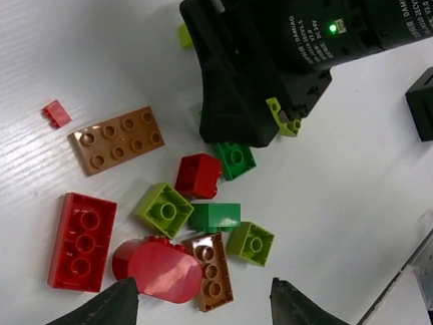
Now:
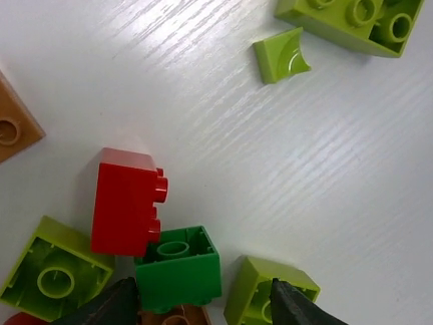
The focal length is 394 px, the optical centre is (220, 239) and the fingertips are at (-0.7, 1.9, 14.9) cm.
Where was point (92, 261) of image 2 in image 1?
[186, 202]
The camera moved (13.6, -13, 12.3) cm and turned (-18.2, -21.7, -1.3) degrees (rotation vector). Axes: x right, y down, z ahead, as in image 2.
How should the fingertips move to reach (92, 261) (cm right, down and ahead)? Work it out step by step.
Match in image 1: (186, 202)
Lens distortion: small
With the camera's turn undone = (186, 202) rotated by (18.2, 21.7, 1.3) degrees = (347, 62)
Disparity in x = 347 - 92 = 255 px
Pixels from centre = 347 - 220 = 127 px
Depth = (focal length · move right - pixels from centre · move ahead) / disparity = (394 · 13.6 - 127 · 12.3) / 255 = (5358.4 - 1562.1) / 255 = 3796.3 / 255 = 14.9 cm
Right of the camera = (x - centre x) · depth / focal length = (92 - 220) · 14.9 / 394 = -4.8 cm
Down from the camera = (y - centre y) · depth / focal length = (261 - 239) · 14.9 / 394 = 0.8 cm
Offset = (right, down, depth) - fingertips = (-4.8, 0.8, 14.9) - (-0.7, 1.9, 14.9) = (-4.1, -1.1, 0.0) cm
Between the fingers? maybe
